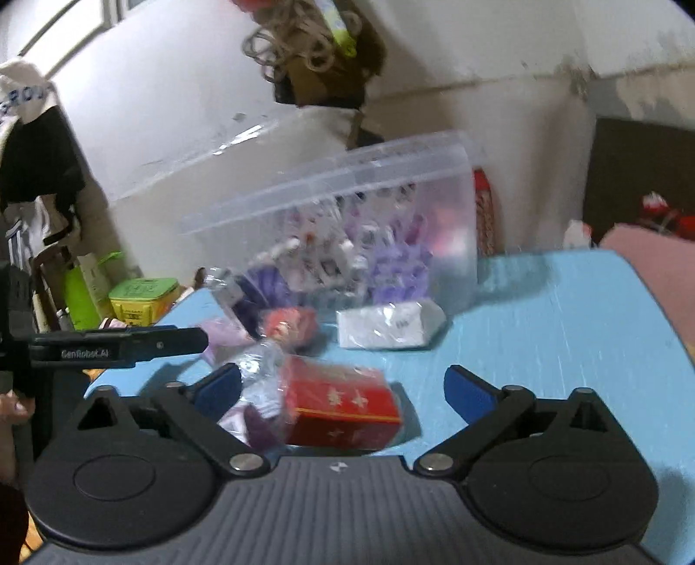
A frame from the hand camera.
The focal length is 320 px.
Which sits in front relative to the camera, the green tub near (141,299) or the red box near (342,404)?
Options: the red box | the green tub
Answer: the red box
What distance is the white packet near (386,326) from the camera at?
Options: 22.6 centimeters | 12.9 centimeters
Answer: 22.6 centimeters
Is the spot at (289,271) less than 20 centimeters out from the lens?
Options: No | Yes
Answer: No
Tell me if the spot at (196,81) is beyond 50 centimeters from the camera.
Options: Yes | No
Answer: Yes
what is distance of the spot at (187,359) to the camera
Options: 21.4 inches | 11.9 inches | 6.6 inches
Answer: 11.9 inches
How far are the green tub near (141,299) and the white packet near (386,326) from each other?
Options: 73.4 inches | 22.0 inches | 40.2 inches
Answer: 40.2 inches
